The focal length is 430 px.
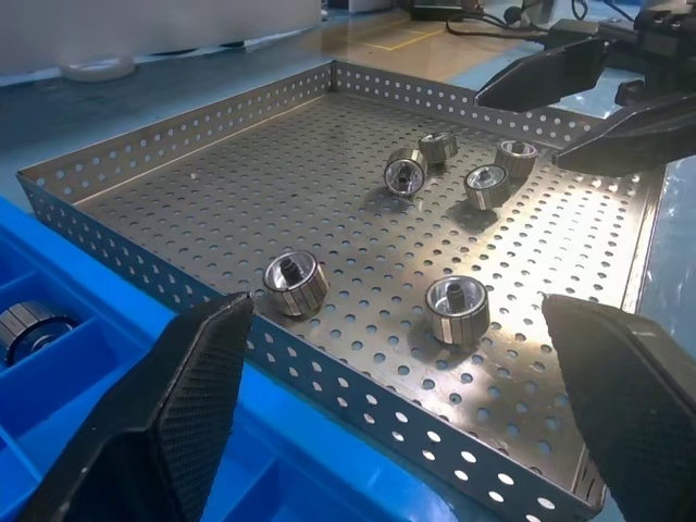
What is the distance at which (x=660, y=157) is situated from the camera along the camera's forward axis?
0.575ft

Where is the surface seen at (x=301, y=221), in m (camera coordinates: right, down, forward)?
(-0.039, -0.030, 0.332)

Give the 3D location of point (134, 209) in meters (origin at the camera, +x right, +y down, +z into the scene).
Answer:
(-0.174, -0.041, 0.338)

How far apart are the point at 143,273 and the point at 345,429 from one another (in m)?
0.156

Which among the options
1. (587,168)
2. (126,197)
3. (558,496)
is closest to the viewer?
(558,496)

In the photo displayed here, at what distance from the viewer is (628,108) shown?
7.06 inches

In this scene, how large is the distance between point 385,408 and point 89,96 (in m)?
0.576

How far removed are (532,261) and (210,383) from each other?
0.895ft

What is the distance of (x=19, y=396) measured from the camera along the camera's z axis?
17.9 cm

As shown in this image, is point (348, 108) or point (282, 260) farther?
point (348, 108)

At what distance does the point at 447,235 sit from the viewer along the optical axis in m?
0.321

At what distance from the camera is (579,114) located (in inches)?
17.30

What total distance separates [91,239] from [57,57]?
0.461m

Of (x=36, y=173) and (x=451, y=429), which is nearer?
(x=451, y=429)

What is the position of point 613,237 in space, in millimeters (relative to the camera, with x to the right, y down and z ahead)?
(199, -17, 324)

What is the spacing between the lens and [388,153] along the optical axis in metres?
0.433

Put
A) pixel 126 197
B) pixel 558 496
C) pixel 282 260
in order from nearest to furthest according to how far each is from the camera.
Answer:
pixel 558 496, pixel 282 260, pixel 126 197

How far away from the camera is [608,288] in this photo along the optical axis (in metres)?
0.280

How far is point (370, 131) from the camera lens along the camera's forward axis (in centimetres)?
48.0

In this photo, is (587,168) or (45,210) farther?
(45,210)

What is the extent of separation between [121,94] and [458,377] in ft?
1.843

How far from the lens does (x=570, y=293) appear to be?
0.279 m

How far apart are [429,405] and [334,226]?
0.524ft
